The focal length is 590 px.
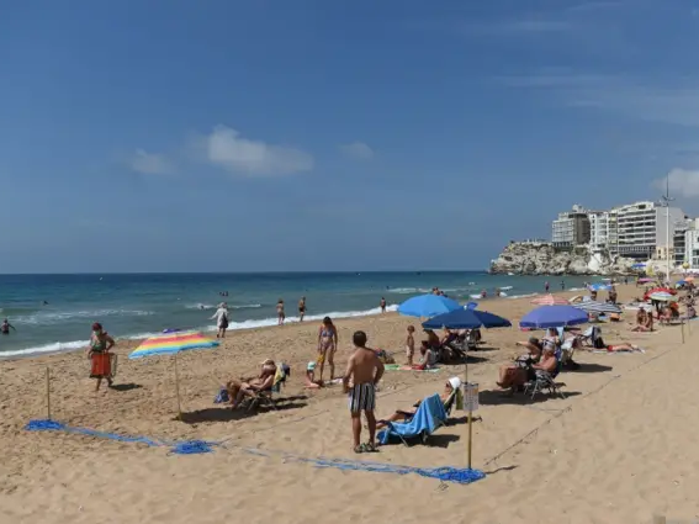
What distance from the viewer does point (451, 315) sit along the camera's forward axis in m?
11.1

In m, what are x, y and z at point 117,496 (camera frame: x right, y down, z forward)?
(-2.54, 2.57, 6.51)

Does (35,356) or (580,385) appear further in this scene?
(35,356)

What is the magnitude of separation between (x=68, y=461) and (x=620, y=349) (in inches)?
540

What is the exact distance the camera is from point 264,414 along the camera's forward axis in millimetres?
10009

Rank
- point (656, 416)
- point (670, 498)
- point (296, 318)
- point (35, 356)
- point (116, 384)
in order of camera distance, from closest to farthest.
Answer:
point (670, 498) → point (656, 416) → point (116, 384) → point (35, 356) → point (296, 318)

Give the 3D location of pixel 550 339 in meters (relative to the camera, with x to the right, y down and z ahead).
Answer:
(4.59, 1.78, 13.30)

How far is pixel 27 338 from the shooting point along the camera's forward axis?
1145 inches

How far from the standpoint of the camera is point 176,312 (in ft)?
151

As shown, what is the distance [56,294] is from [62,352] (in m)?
64.6

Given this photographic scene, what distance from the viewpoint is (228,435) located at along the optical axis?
28.9 ft

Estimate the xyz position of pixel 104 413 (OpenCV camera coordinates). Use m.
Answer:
(-4.45, 2.76, 10.78)

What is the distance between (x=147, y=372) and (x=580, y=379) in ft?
34.6

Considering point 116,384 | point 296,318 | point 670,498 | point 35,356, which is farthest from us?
point 296,318

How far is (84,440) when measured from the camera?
8.88 meters

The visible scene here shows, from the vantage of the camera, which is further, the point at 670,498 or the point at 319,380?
the point at 319,380

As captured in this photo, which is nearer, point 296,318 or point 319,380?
point 319,380

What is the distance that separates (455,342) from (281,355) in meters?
5.65

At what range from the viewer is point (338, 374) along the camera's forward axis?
13.9m

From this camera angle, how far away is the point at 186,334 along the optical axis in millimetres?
10005

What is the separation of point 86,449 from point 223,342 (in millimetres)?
14846

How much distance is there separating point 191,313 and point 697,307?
33775 mm

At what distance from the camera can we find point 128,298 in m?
67.2
